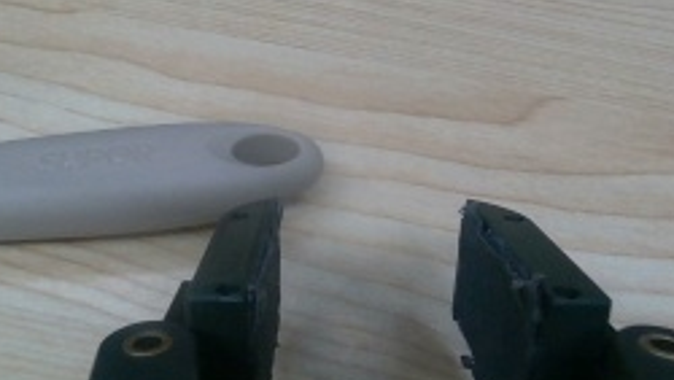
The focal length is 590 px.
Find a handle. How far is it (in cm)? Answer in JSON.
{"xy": [136, 179], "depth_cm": 12.0}
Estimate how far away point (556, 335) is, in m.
0.071
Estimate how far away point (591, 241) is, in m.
0.130
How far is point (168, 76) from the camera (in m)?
0.156
